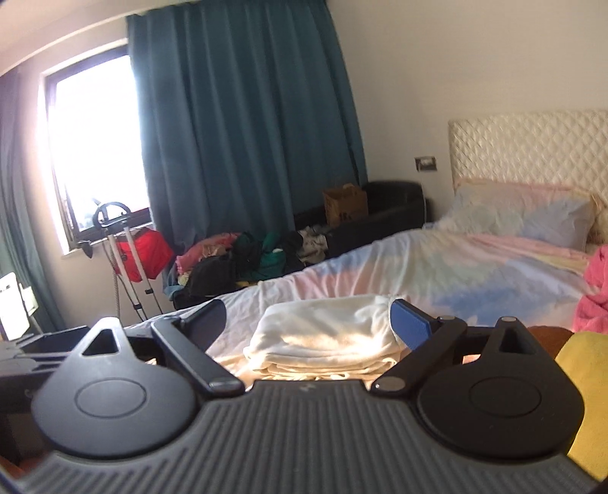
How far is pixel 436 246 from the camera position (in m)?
0.949

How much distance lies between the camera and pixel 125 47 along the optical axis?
1.418m

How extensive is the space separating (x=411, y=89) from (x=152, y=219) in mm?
1802

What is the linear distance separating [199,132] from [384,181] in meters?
1.330

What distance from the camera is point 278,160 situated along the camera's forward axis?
1887 millimetres

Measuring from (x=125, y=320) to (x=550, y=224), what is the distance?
242.9 centimetres

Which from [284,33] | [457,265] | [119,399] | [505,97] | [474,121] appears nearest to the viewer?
[119,399]

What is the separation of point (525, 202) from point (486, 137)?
1.313 ft

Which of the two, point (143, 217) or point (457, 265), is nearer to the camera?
point (457, 265)

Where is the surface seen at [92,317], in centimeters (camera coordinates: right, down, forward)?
(-159.4, 59.9, 155.6)

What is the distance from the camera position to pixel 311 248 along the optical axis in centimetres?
164.3

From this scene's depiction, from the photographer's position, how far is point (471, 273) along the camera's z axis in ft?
2.383

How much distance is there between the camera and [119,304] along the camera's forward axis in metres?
1.595

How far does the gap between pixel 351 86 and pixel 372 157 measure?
601 millimetres

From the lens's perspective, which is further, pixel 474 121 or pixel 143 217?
pixel 143 217

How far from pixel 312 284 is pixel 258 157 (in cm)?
122.8

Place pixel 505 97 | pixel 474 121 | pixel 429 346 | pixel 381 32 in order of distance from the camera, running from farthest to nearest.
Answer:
pixel 381 32
pixel 474 121
pixel 505 97
pixel 429 346

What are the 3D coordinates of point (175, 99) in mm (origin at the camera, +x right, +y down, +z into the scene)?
(-871, -887, 1541)

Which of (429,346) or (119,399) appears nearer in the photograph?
(119,399)

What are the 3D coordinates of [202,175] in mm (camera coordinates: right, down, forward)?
(-692, -390, 1710)

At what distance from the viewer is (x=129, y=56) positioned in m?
1.359

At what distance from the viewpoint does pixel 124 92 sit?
4.992 ft

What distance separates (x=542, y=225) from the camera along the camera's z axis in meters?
0.712
